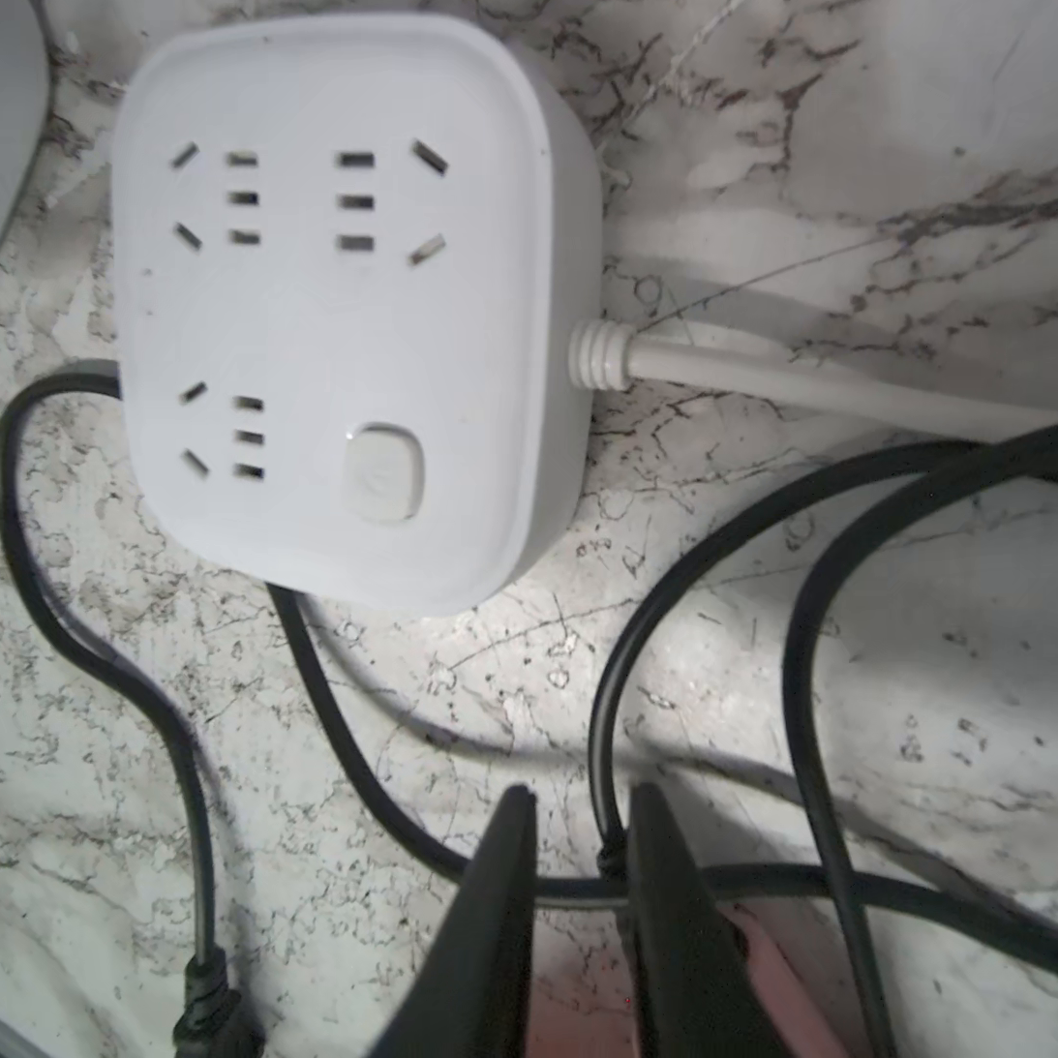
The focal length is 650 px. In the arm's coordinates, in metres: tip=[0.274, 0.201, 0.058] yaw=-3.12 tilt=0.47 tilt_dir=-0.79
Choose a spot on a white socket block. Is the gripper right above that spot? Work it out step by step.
White socket block: at (360, 189)
Spot straight below the gripper: (662, 688)
Error right in the image ≈ -0.046 m
Error up in the image ≈ 0.091 m
Image right, in the arm's axes = (cos(yaw), sin(yaw)) = (cos(-3.12), sin(-3.12)) = (-1.000, -0.022)
Image up, in the arm's axes = (-sin(yaw), cos(yaw)) = (0.022, -1.000)
Move = error right × image right + error up × image up = -0.046 × (-1.000, -0.022) + 0.091 × (0.022, -1.000) = (0.048, -0.090) m
Target = tip + move = (0.274, 0.201) + (0.048, -0.090) = (0.322, 0.111) m
Distance to move = √(0.048² + (-0.090)²) = 0.102 m
Lined up (within 0.02 m)? 0.102 ≥ 0.02, so no
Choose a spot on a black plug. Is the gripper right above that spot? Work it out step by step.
Black plug: at (218, 1007)
Spot straight below the gripper: (662, 688)
Error right in the image ≈ -0.124 m
Error up in the image ≈ -0.104 m
Image right, in the arm's axes = (cos(yaw), sin(yaw)) = (cos(-3.12), sin(-3.12)) = (-1.000, -0.022)
Image up, in the arm's axes = (-sin(yaw), cos(yaw)) = (0.022, -1.000)
Move = error right × image right + error up × image up = -0.124 × (-1.000, -0.022) + (-0.104) × (0.022, -1.000) = (0.122, 0.107) m
Target = tip + move = (0.274, 0.201) + (0.122, 0.107) = (0.396, 0.308) m
Distance to move = √(0.122² + 0.107²) = 0.162 m
Lined up (within 0.02 m)? 0.162 ≥ 0.02, so no
